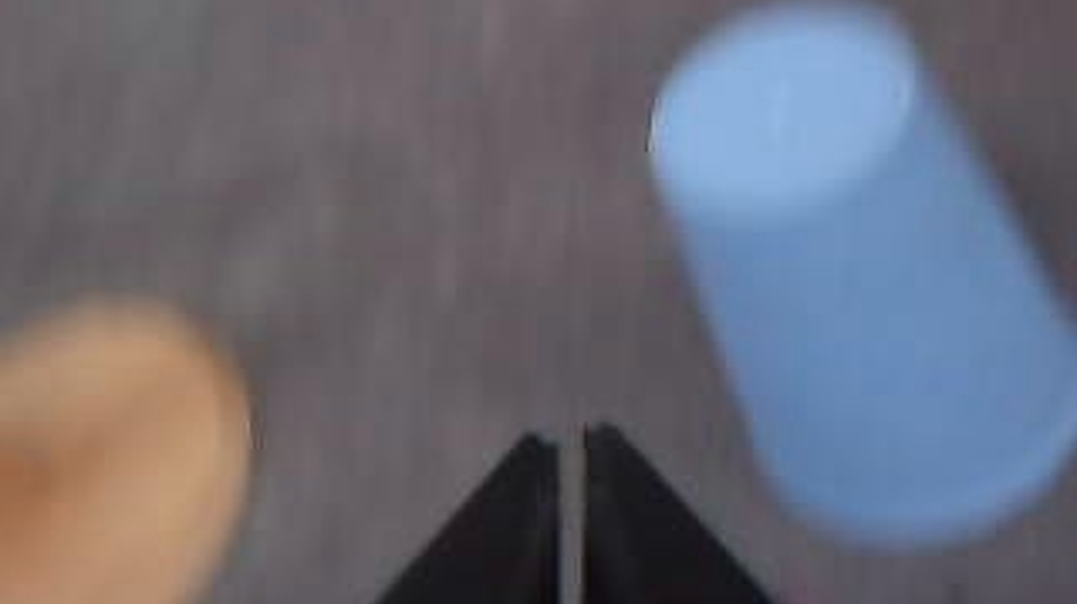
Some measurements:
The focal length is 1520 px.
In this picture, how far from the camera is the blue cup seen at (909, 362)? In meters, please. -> Around 0.317 m.
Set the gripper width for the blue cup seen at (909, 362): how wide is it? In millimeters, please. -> I'd estimate 69 mm.
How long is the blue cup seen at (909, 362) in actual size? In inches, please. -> Best guess, 5.0 in.
